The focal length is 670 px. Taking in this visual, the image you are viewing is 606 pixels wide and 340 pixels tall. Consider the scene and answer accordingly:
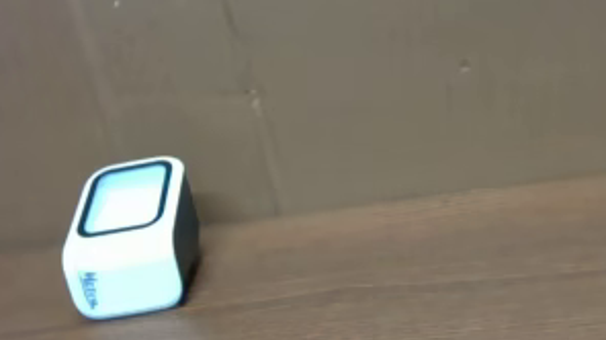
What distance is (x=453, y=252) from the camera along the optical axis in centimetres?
51.1

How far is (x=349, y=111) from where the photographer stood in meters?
0.608

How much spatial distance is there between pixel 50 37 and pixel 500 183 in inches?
17.09

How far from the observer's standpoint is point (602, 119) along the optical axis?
0.564 metres

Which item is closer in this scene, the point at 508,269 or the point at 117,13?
the point at 508,269

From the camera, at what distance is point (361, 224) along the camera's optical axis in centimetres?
60.2

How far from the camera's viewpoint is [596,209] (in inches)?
20.75

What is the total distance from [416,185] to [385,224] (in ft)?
0.186

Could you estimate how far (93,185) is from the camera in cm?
58.6

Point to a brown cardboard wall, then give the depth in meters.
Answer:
(539, 3), 0.542 meters

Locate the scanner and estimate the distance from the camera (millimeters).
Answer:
[134,238], 520 millimeters

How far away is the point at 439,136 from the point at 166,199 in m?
0.245

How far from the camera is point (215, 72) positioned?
621 mm

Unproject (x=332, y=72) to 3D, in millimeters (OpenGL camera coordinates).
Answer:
(28, 85, -599)

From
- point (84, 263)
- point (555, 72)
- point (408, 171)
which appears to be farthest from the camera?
point (408, 171)

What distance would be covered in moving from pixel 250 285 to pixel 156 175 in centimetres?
12.6

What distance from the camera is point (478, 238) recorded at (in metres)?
0.524

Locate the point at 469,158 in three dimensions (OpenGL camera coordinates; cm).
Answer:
(15.4, 1.0, -60.1)

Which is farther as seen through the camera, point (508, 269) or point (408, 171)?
point (408, 171)
